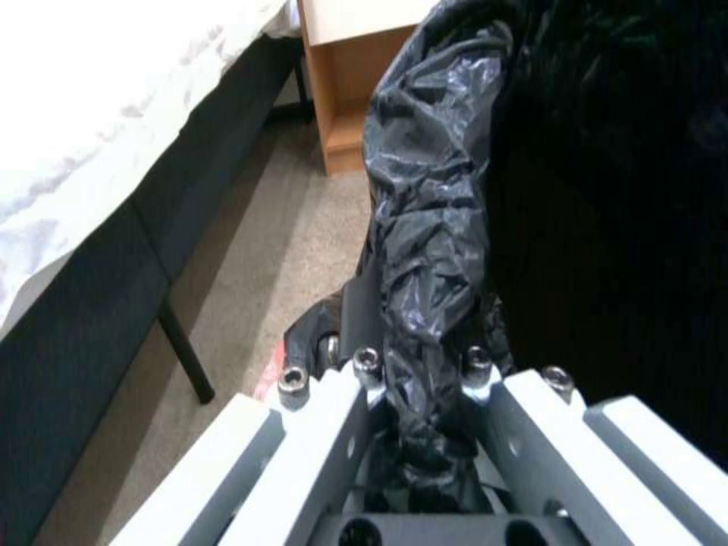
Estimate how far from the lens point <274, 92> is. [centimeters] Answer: roughly 91.2 centimeters
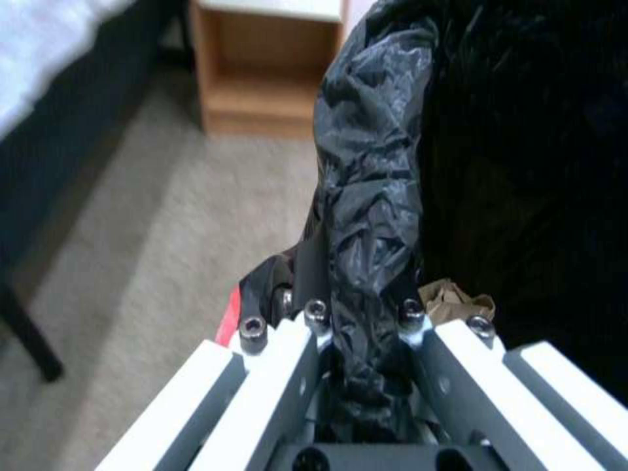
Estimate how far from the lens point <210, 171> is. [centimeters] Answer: roughly 83.8 centimeters
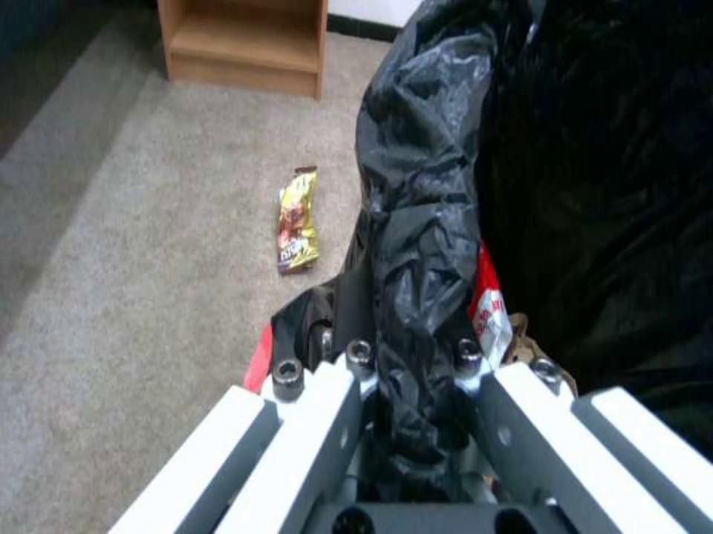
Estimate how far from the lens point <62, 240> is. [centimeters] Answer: roughly 58.2 centimeters
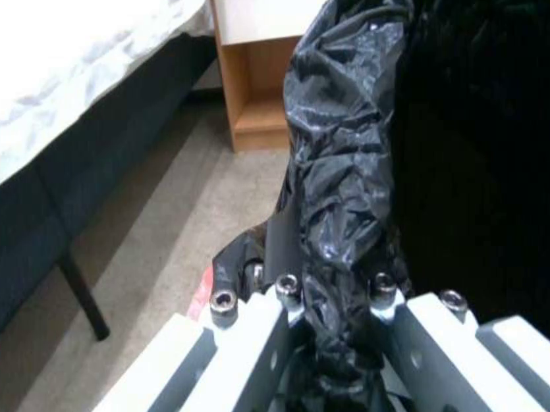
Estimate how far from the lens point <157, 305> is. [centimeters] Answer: roughly 68.9 centimeters
